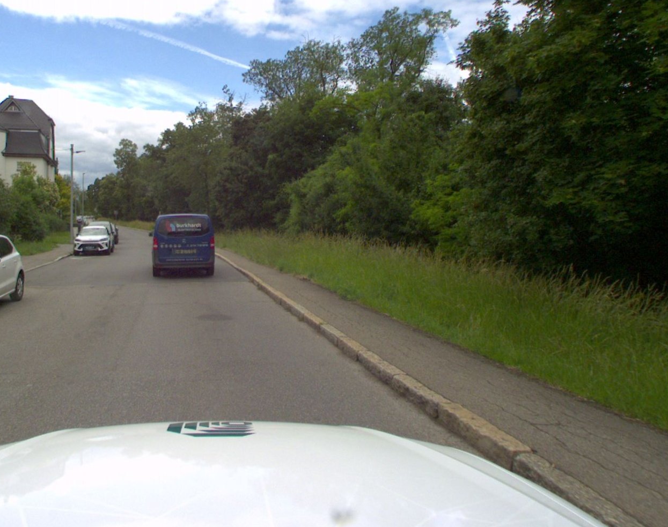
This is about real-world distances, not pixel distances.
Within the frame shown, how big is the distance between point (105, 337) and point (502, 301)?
5.86 meters

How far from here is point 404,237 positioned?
61.0 ft

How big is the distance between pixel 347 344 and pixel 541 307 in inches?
135

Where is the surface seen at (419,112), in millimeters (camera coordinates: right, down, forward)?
(2927, -5490, 20104)

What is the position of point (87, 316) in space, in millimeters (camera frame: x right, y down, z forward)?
(-4112, 916, 8098)

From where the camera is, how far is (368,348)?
6194 millimetres

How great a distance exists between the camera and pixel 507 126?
994cm

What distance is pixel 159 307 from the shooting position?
927 cm

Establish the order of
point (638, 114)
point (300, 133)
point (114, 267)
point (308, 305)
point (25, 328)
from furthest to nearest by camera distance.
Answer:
1. point (300, 133)
2. point (114, 267)
3. point (308, 305)
4. point (638, 114)
5. point (25, 328)

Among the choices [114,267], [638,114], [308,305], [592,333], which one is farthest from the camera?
[114,267]

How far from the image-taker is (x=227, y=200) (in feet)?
133

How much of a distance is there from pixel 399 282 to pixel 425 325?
349 cm

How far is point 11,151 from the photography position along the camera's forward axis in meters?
51.0

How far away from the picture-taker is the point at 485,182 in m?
10.9

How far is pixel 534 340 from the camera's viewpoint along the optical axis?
791cm

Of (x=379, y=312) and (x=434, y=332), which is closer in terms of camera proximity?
(x=434, y=332)

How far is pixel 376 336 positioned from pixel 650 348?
284cm

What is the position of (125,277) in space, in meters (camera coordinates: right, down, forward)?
(-5.93, 0.44, 14.03)

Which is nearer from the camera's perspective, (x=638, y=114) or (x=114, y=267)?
(x=638, y=114)

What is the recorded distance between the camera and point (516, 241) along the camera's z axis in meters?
10.4

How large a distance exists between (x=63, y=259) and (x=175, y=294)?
1239 cm

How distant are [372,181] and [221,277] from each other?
682cm

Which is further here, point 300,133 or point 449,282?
point 300,133
